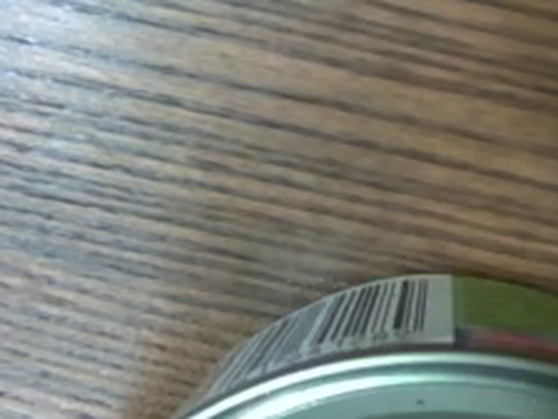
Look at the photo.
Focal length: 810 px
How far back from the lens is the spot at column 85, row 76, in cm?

9.7cm

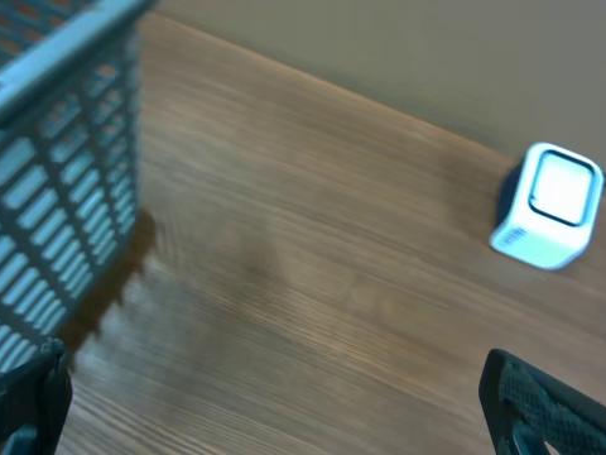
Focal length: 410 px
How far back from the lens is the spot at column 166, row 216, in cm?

45.5cm

